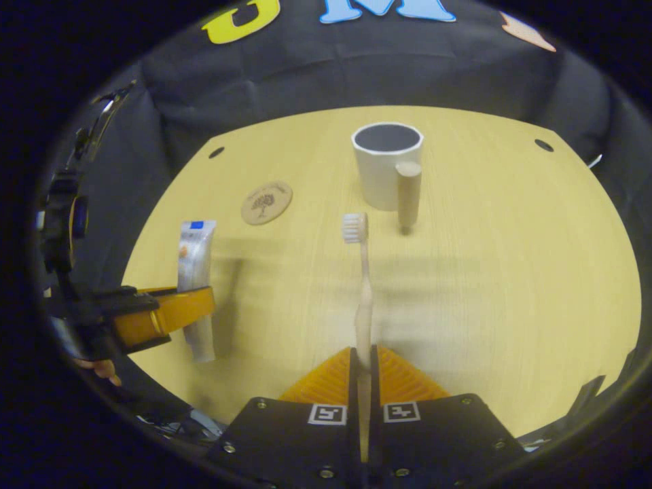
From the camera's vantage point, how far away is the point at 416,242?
9.43 inches

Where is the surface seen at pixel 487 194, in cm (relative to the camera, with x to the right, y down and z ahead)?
(22.8, -8.6, 24.5)

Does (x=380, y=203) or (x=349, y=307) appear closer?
(x=349, y=307)

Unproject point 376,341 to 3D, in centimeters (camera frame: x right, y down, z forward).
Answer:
(4.7, 11.0, 19.5)

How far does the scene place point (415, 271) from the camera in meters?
0.22

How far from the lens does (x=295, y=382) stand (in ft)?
0.62

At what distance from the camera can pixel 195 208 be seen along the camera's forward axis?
15.48 inches

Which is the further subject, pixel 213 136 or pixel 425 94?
pixel 213 136

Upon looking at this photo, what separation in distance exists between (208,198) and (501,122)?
728 mm

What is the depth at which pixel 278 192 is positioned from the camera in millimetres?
341

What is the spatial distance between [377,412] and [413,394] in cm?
2.2

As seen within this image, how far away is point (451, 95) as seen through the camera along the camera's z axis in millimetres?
379

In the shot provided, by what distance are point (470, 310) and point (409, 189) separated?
15.3cm

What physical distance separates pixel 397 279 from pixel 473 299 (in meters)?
0.09

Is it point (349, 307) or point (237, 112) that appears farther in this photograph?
point (237, 112)

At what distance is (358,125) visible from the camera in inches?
16.39

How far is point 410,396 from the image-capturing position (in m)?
0.07
